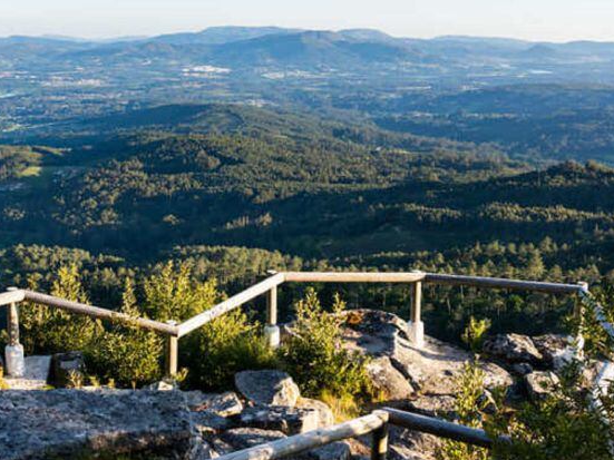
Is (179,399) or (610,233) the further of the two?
(610,233)

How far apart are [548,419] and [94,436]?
2.80m

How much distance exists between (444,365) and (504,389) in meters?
4.25

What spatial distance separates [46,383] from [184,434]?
11.3 feet

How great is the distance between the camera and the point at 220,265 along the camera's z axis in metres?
72.0

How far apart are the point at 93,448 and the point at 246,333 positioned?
11.6ft

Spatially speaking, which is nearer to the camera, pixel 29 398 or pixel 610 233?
pixel 29 398

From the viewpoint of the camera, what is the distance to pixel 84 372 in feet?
23.8

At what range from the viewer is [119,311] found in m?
7.45

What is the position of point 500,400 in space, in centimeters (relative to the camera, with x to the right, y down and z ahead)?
(113, 101, 416)

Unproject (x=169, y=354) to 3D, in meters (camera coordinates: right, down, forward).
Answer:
(-1.40, 1.27, 6.73)

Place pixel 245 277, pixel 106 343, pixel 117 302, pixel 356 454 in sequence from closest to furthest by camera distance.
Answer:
pixel 356 454 < pixel 106 343 < pixel 117 302 < pixel 245 277

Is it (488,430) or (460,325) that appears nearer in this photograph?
(488,430)

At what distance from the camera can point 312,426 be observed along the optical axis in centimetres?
593

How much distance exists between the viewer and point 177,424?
4.66m

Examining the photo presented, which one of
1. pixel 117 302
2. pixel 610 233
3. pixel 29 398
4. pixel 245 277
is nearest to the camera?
pixel 29 398

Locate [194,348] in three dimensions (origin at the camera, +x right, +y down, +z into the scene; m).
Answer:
(-1.28, 1.35, 7.54)

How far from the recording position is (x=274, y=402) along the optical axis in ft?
21.4

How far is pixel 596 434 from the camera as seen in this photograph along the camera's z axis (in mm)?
2967

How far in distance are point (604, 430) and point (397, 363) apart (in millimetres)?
5283

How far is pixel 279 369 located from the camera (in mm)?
7383

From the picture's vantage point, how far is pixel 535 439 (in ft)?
10.5

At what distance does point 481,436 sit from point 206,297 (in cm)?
473
